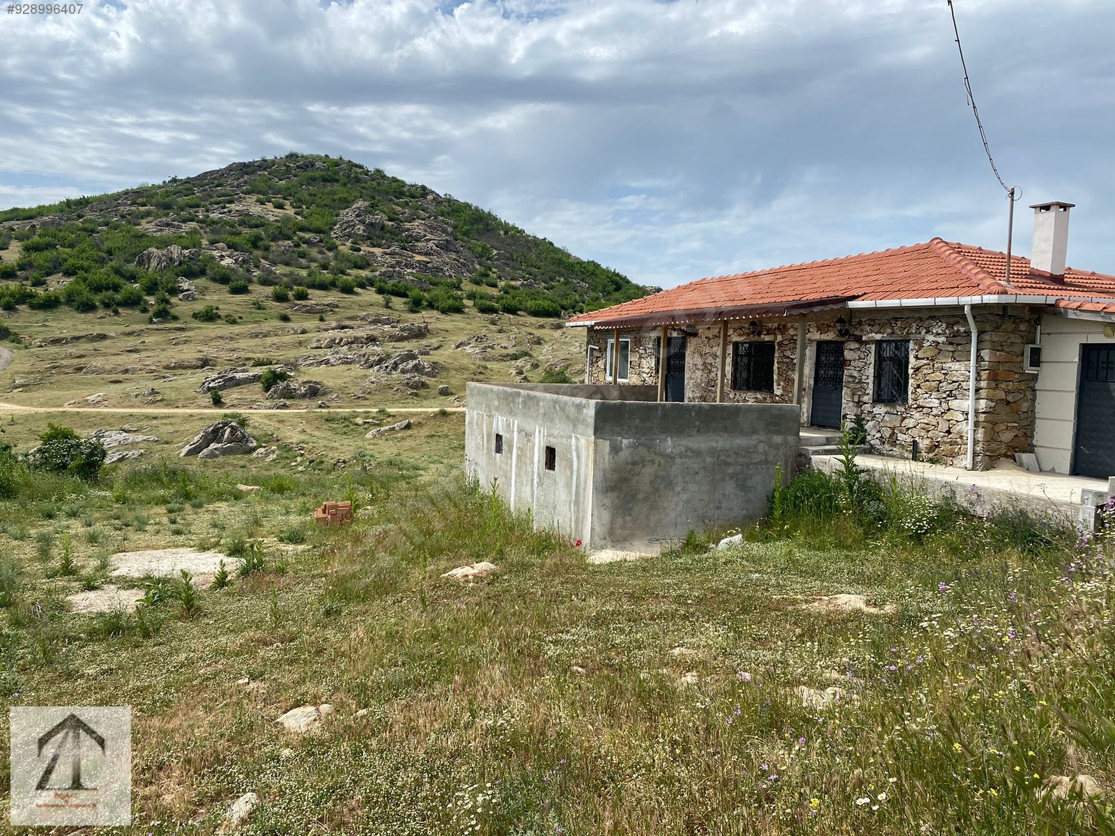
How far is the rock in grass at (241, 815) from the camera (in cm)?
392.6
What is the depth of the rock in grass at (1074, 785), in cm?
278.3
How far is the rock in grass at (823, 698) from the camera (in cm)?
440.6
